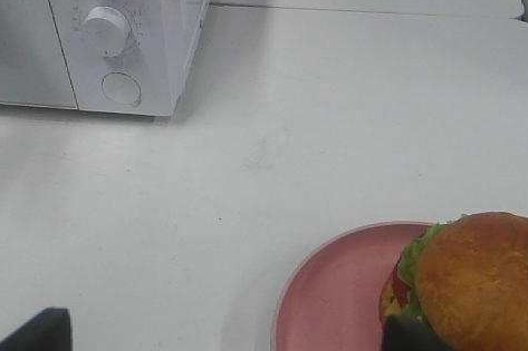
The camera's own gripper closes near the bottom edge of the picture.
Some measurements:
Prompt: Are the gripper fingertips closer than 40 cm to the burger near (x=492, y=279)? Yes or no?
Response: yes

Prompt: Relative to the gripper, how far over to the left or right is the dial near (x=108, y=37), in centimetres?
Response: left 9.2 cm

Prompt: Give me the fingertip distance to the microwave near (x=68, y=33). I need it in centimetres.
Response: 42.3 cm

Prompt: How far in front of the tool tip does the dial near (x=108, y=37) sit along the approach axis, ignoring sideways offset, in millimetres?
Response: 377 mm

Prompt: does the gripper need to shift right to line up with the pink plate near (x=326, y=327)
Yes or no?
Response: yes

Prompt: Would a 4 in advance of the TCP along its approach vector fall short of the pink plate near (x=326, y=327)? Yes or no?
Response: yes

